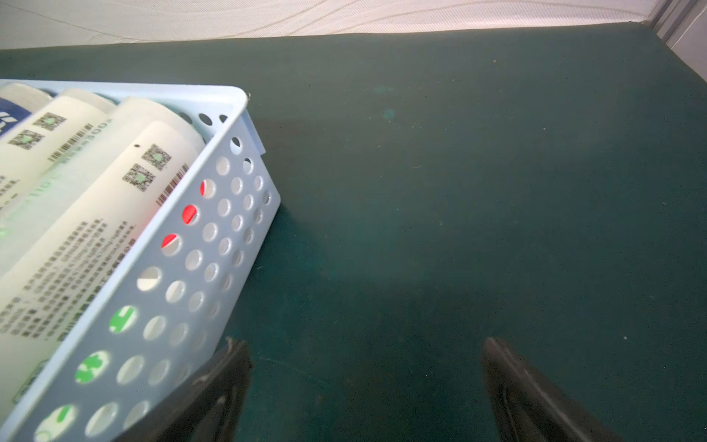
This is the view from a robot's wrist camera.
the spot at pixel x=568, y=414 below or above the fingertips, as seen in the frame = below
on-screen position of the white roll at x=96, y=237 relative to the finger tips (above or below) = above
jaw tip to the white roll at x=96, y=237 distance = 14.1 centimetres
